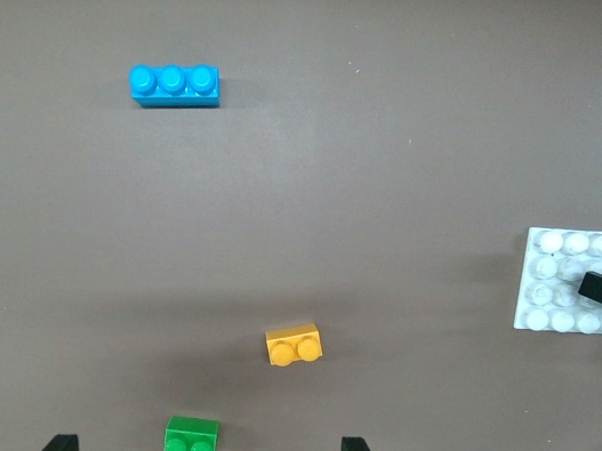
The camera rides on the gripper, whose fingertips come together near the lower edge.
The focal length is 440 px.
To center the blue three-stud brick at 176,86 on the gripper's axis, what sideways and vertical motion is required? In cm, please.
left by 5.7 cm; up by 23.8 cm

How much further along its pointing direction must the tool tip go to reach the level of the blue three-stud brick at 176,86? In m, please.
about 0.323 m

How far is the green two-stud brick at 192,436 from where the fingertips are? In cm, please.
about 39.8 cm

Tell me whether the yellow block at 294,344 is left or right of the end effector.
right

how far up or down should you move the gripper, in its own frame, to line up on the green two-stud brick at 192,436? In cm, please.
down by 16.2 cm

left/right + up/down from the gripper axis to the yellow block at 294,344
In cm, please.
right by 7.2 cm; down by 4.4 cm

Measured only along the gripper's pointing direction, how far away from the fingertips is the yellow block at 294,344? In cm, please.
about 34.6 cm

